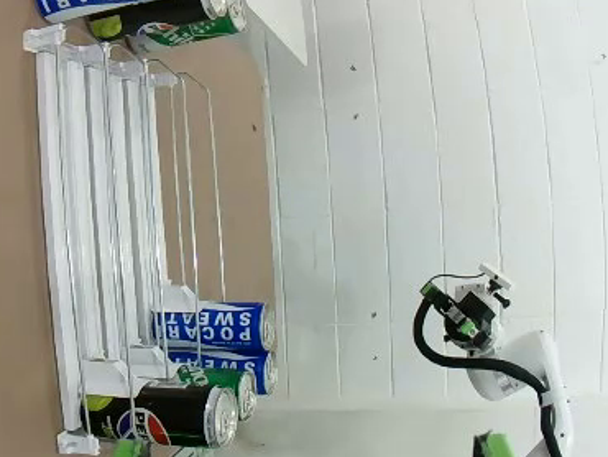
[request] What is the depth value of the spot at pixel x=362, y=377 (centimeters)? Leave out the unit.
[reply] 193.9
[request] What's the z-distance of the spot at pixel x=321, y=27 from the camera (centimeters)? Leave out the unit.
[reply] 200.2
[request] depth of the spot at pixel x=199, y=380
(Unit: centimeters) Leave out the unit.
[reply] 53.8
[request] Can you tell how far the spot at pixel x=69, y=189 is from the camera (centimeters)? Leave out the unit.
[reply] 51.4
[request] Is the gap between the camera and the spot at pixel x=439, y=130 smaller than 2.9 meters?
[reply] Yep.
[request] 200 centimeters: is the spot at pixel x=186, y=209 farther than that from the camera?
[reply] Nope.
